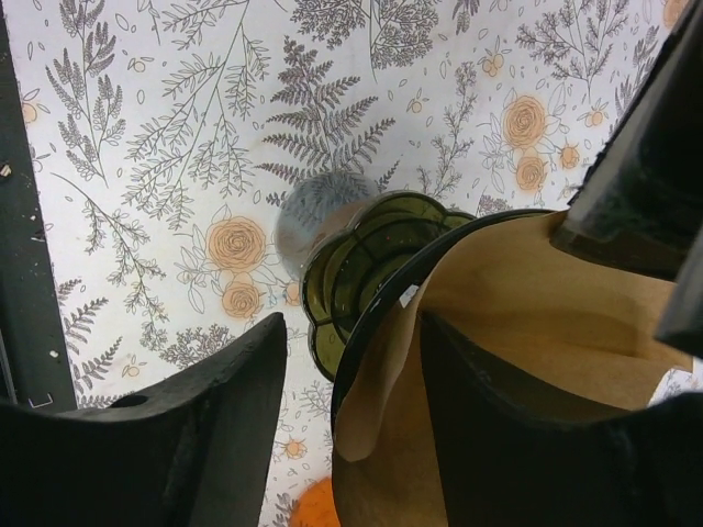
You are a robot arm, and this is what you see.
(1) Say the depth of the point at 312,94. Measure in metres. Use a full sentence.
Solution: The point at 312,94 sits 0.282 m from the camera.
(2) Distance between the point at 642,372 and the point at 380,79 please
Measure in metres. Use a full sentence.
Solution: As the crow flies, the point at 642,372 to the point at 380,79 is 0.238 m.
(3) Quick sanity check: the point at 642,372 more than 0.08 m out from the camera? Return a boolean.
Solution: true
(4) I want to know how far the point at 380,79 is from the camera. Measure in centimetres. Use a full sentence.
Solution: The distance from the camera to the point at 380,79 is 29.2 cm.
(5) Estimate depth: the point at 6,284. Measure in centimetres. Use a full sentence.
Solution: The depth of the point at 6,284 is 26.5 cm.
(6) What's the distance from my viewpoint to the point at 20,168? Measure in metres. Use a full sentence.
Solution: The distance from the camera to the point at 20,168 is 0.250 m.
